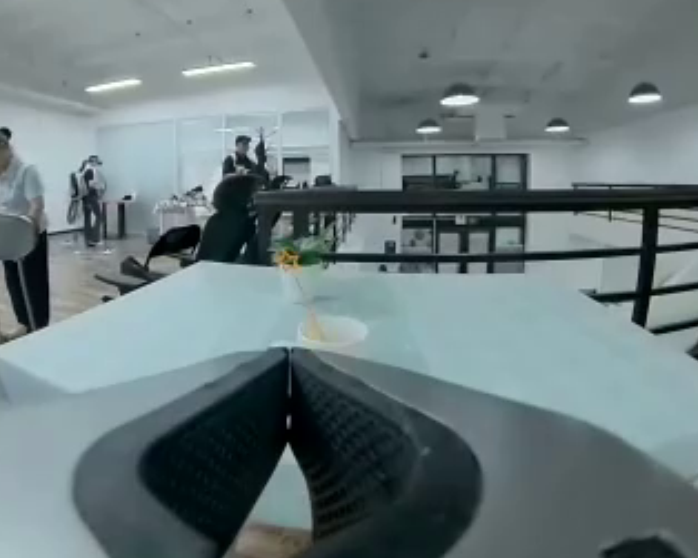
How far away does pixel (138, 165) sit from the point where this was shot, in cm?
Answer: About 487 centimetres
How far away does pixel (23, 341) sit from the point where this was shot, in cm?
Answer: About 47 centimetres
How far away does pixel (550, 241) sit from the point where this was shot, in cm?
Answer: About 710 centimetres
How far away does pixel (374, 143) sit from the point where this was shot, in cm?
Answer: About 601 centimetres
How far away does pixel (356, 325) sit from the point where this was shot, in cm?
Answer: About 51 centimetres
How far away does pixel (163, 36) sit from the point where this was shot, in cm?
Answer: About 369 centimetres
